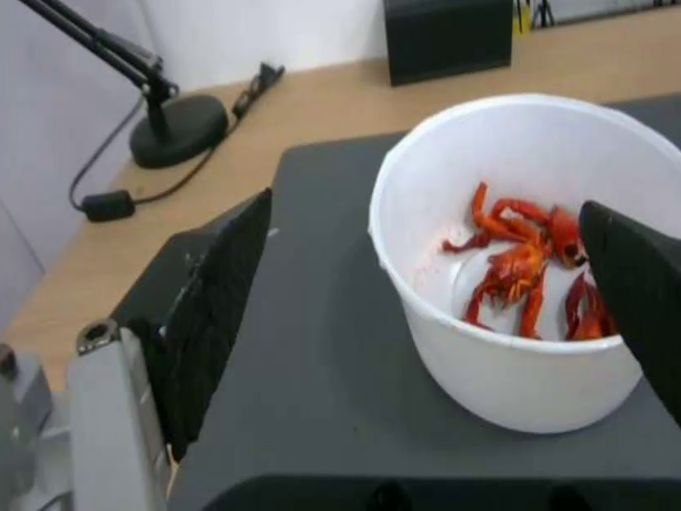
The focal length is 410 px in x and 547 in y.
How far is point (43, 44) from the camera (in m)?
0.67
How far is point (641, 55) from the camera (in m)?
0.61
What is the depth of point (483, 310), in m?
0.33
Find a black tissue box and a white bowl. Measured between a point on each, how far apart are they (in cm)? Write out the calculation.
Black tissue box: pixel (452, 32), depth ≈ 62.2 cm
White bowl: pixel (549, 150), depth ≈ 37.1 cm
Offset in the image plane ≈ 17.4 cm
Depth offset = 62.2 - 37.1 = 25.1 cm
Straight-line distance = √(offset in the image plane² + depth offset²) = √(17.4² + 25.1²) = 30.5 cm
